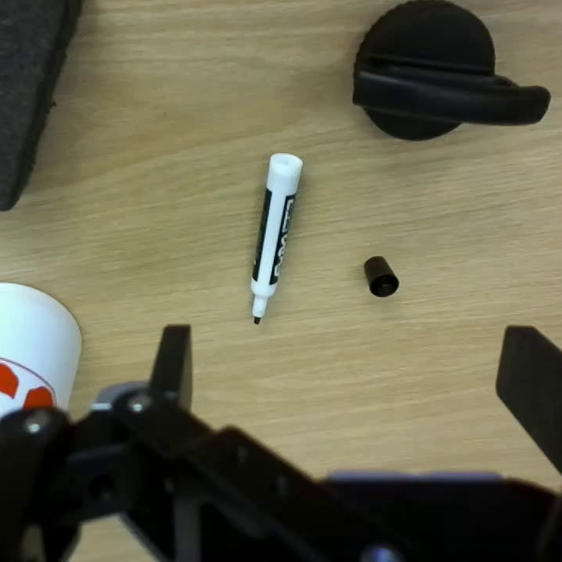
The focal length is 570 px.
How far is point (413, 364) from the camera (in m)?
0.431
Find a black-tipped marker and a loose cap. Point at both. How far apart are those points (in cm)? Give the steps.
Black-tipped marker: at (276, 234), depth: about 33.9 cm
Loose cap: at (381, 276), depth: about 35.6 cm
Difference across the image: about 7.1 cm
Depth difference = 35.6 - 33.9 = 1.7 cm
Distance = sqrt(difference across the image^2 + depth difference^2) = sqrt(7.1^2 + 1.7^2) = 7.3 cm
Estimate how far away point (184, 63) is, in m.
0.299
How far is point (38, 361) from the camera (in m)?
0.324
